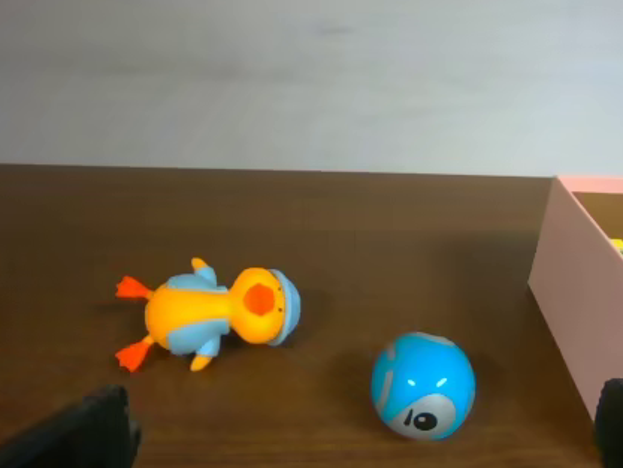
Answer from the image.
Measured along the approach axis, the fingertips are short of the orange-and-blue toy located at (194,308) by 18.8 cm.
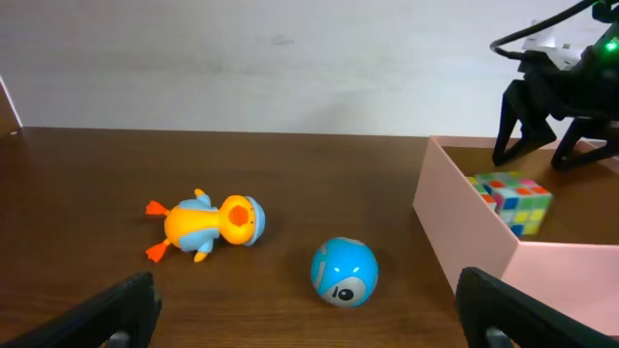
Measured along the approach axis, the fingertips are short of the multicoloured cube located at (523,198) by 22.1 cm.
